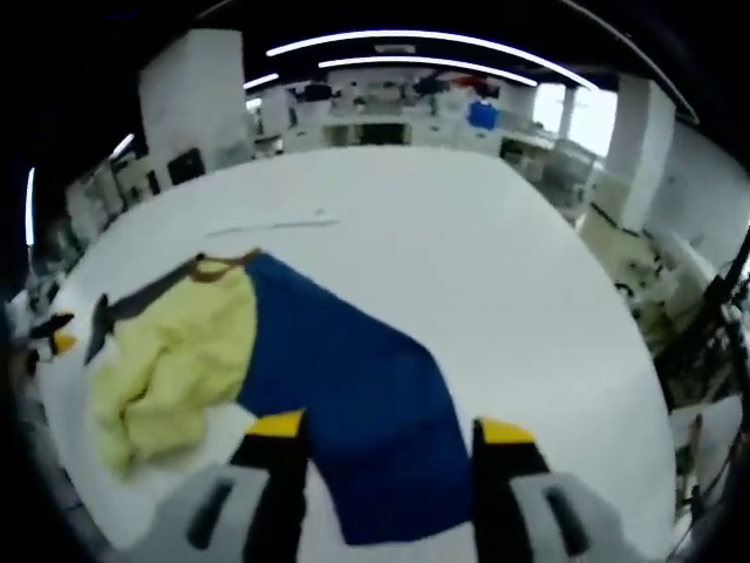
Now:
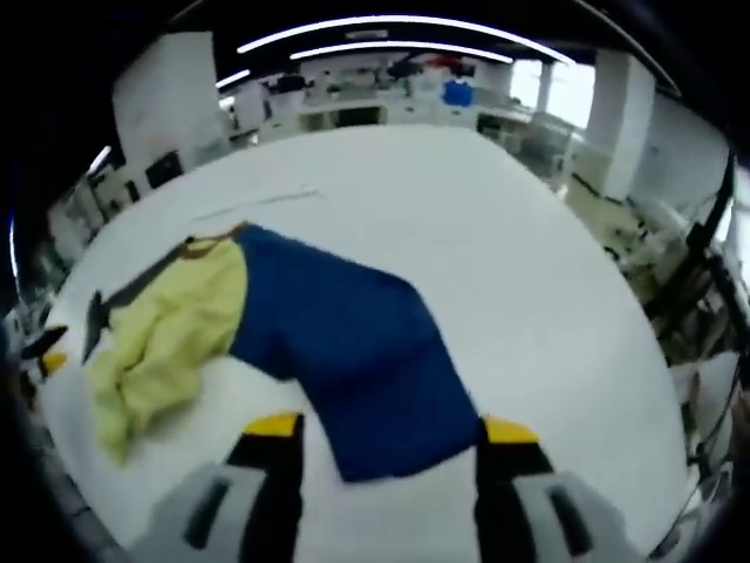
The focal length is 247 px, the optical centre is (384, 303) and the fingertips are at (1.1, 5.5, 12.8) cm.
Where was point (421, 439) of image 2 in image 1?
[426, 512]
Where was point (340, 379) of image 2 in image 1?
[350, 452]
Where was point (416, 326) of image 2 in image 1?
[429, 400]
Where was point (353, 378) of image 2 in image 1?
[363, 452]
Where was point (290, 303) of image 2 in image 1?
[300, 358]
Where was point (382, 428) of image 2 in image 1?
[389, 501]
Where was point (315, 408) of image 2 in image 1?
[322, 474]
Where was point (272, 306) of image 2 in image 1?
[281, 359]
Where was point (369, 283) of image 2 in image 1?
[383, 343]
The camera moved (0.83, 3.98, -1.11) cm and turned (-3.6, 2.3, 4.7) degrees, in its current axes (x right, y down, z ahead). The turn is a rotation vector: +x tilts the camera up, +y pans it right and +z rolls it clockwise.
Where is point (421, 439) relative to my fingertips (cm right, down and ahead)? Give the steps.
In image 1: (426, 512)
Lens distortion: too large to triangulate
Estimated depth ≈ 12.9 cm
Right of the camera ≈ 2.2 cm
Down from the camera ≈ 8.1 cm
From the fingertips = (right, down, depth) − fingertips = (2.2, 8.1, 12.9) − (1.1, 5.5, 12.8) = (1.1, 2.6, 0.1) cm
Between the fingers? no
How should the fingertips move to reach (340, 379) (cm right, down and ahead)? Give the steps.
In image 1: (350, 452)
Lens distortion: too large to triangulate
Estimated depth ≈ 15.4 cm
Right of the camera ≈ -2.9 cm
Down from the camera ≈ 5.0 cm
From the fingertips = (right, down, depth) − fingertips = (-2.9, 5.0, 15.4) − (1.1, 5.5, 12.8) = (-4.0, -0.5, 2.6) cm
Between the fingers? no
